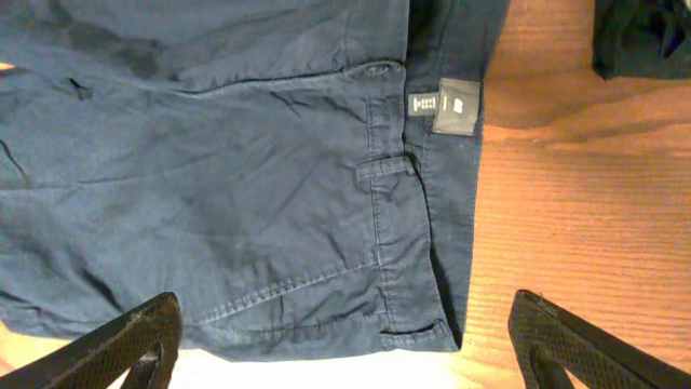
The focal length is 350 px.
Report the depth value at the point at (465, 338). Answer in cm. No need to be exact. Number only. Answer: 26
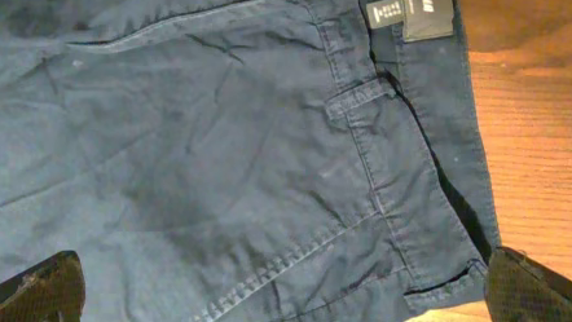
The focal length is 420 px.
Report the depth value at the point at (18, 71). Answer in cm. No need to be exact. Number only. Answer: 31
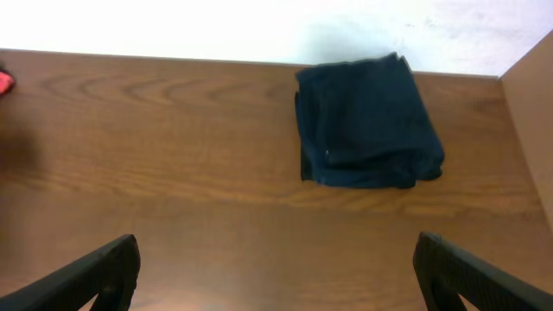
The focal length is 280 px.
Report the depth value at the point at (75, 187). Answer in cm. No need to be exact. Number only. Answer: 56
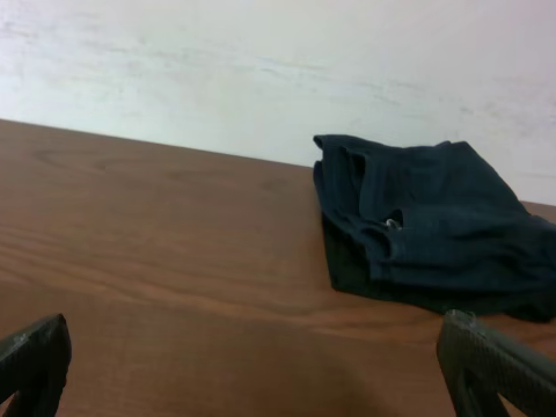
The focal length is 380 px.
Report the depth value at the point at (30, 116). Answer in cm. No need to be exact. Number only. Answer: 59
